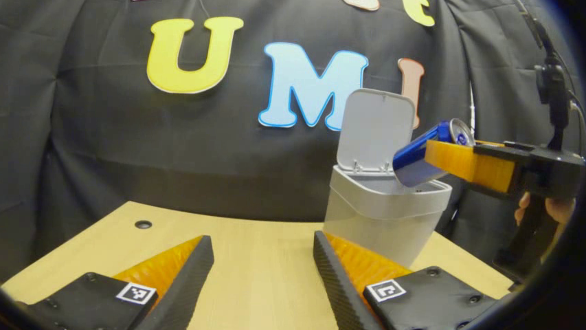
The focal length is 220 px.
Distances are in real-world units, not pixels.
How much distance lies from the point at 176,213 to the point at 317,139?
60.9 centimetres

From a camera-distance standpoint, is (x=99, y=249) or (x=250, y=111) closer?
(x=99, y=249)

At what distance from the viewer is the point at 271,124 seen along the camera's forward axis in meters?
0.72

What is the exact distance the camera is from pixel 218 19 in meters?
0.57

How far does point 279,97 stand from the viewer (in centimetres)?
69.7

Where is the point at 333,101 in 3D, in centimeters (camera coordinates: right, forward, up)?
(15.1, 74.7, 25.3)

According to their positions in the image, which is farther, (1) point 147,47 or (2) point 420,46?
(2) point 420,46

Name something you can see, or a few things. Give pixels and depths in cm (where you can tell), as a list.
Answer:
- counter (261, 292): 43.4 cm
- grey garbage bin (381, 216)

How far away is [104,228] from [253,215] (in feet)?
1.81

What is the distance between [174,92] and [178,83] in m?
0.04

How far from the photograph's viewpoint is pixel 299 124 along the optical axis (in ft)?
2.45

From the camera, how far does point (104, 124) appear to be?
1.859 ft

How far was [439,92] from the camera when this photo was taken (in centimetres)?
85.6

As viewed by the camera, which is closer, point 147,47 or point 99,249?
point 99,249

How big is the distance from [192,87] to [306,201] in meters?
0.63

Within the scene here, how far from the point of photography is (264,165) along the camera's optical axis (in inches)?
29.96

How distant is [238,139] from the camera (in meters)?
0.71

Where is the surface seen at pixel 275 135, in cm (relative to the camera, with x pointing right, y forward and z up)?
(-5.8, 74.0, 11.3)
